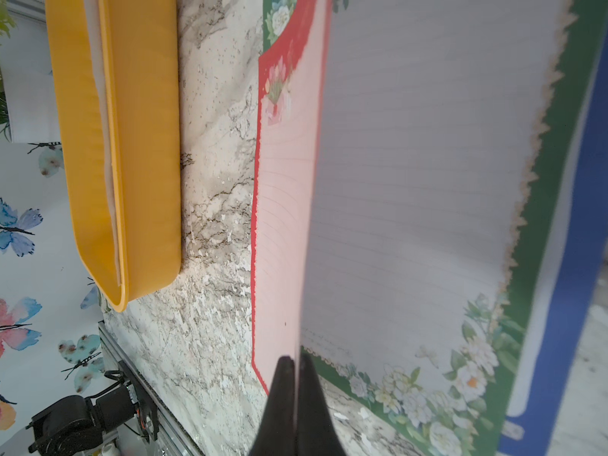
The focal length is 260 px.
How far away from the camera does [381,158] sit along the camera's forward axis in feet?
0.475

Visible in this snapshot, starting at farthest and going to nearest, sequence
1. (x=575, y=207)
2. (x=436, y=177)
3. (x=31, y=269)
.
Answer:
1. (x=31, y=269)
2. (x=436, y=177)
3. (x=575, y=207)

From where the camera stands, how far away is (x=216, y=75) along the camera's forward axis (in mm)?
227

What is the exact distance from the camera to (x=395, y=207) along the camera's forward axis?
0.143 meters

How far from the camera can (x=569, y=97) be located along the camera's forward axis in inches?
3.94

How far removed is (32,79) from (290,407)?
24.97 inches

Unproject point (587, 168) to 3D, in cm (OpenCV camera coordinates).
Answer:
(10.3, -2.0, 10.0)

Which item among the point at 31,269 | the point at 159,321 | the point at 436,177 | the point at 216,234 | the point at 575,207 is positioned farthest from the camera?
the point at 31,269

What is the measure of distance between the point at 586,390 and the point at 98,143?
53.6cm

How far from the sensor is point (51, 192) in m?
0.600

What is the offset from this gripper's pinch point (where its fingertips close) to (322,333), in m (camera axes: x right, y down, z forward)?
(0.018, 0.022, 0.092)

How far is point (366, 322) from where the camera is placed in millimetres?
164

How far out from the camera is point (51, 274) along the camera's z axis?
615mm

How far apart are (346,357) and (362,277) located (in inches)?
2.20

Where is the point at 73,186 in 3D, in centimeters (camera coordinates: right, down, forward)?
(-35.4, -5.9, 36.7)

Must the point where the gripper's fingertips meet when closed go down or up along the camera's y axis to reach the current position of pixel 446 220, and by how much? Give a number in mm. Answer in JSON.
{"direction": "up", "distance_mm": 53}

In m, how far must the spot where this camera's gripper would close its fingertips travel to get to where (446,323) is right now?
0.088

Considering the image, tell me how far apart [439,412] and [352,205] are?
0.115m

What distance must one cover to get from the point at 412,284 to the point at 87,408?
61.6 centimetres

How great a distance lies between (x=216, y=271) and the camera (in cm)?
27.0

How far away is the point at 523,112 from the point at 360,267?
10.0cm

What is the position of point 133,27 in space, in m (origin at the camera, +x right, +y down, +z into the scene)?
(-0.147, -0.161, 0.209)

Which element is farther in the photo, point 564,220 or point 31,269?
point 31,269

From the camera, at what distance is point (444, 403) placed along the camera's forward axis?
142 millimetres

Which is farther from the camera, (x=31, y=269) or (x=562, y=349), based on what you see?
(x=31, y=269)

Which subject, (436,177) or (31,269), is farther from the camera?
(31,269)

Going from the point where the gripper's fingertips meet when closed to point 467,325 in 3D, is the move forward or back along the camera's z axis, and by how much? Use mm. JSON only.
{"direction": "forward", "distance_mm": 35}
